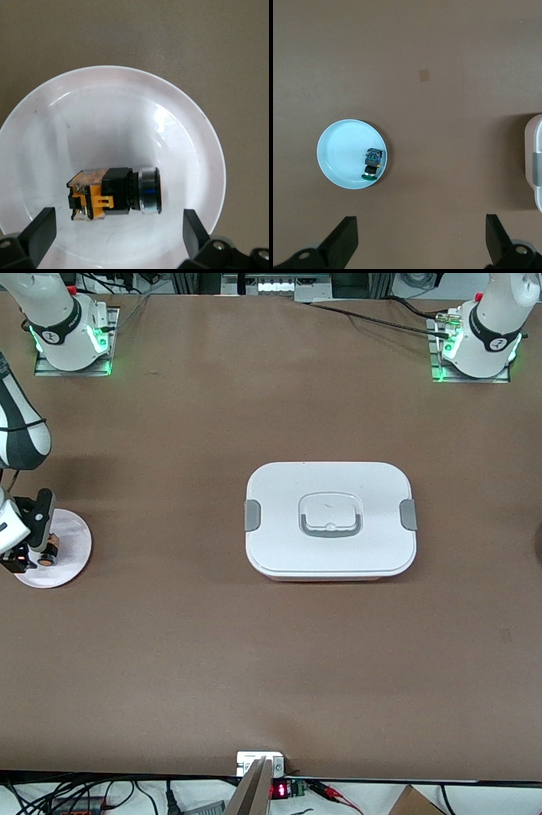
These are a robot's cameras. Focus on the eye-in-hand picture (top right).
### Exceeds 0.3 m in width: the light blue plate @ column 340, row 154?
No

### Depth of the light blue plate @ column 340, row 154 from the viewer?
Its depth is about 57.7 cm.

